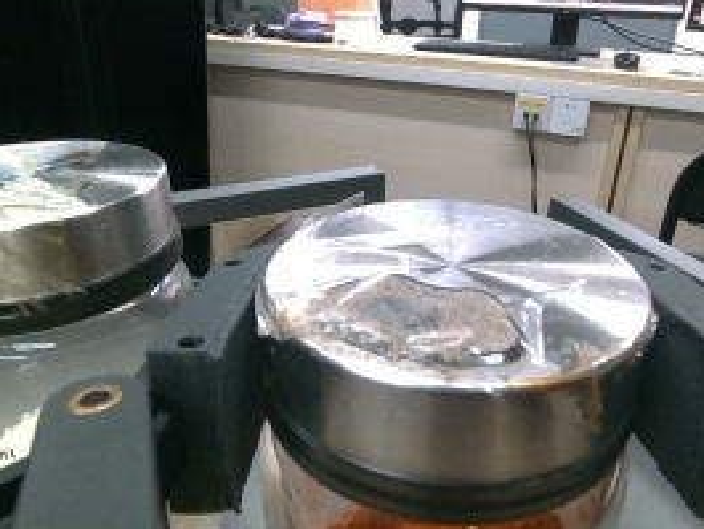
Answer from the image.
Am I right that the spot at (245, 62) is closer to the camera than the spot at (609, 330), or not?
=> No.
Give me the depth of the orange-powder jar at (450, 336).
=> Around 0.073 m.
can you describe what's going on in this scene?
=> a dark gripper has its jaws on either side of a glass jar with a shiny metal lid that has clear tape and a dark, fuzzy-looking patch on top. another similar jar sits to the left. in the background there's a desk with a keyboard, a mouse and a monitor stand, plus a wall socket with something plugged in.
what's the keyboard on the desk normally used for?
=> it's for typing text and commands into a computer.
